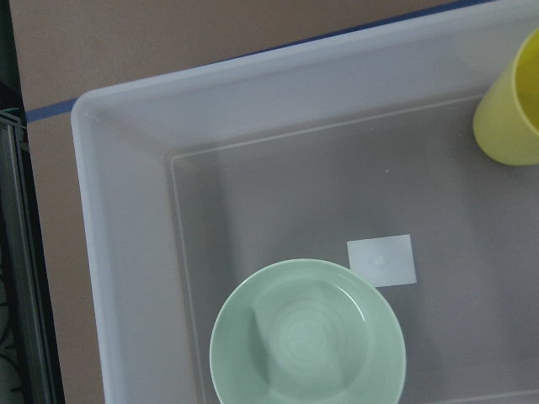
Please compare the white label and the yellow cup and say which is nearer to the camera.
=> the yellow cup
How far back from the lens is the mint-green bowl?
=> 27.8 centimeters
How far apart, point to point, are the yellow cup located at column 509, row 109 and the mint-green bowl located at column 307, row 337?
=> 19.0 centimeters
Looking at the white label, how wide is it?
=> 4.4 centimeters
